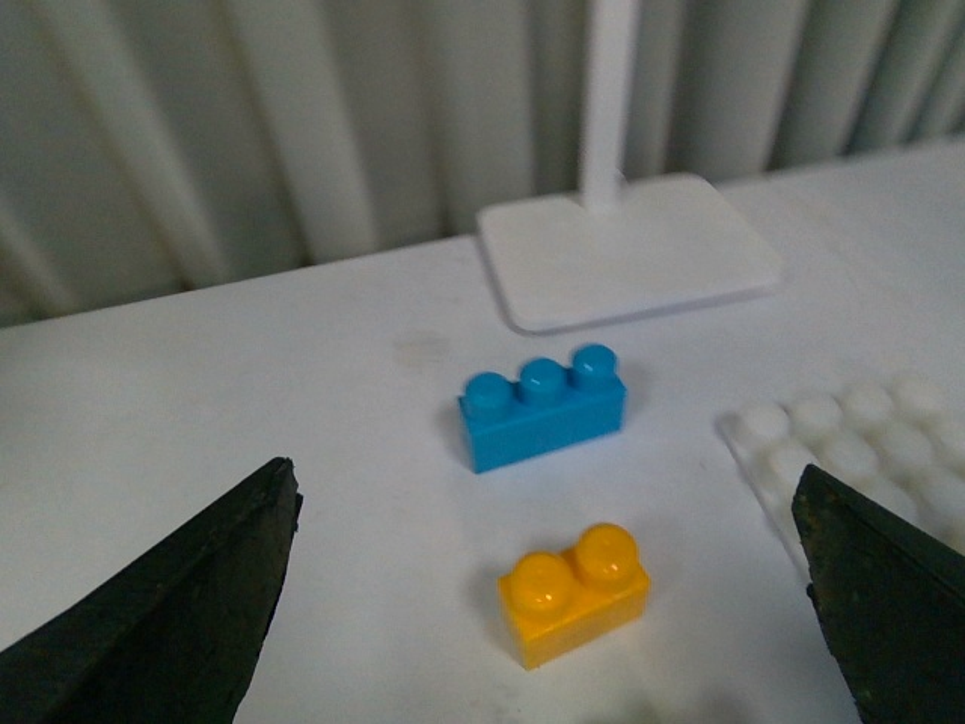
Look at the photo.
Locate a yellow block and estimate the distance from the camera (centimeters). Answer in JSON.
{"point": [573, 593], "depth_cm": 25.1}
